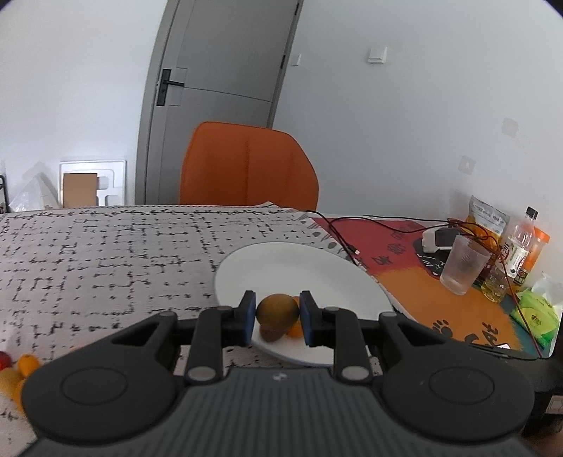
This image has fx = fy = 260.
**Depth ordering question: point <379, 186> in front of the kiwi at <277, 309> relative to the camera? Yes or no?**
no

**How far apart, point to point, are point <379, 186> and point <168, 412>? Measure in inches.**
approximately 42.2 in

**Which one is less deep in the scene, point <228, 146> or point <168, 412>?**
point <168, 412>

